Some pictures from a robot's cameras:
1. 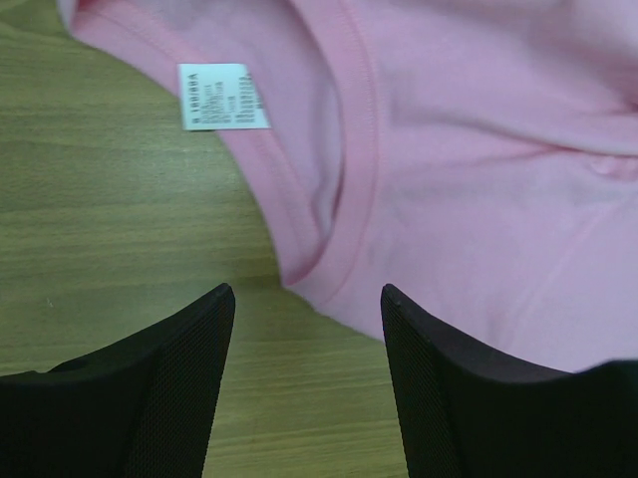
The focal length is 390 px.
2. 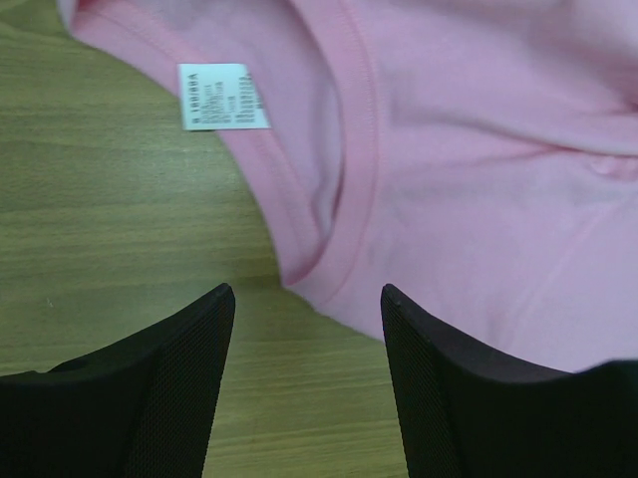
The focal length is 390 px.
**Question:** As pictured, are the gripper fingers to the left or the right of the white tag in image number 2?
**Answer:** right

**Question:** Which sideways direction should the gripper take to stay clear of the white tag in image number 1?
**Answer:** right

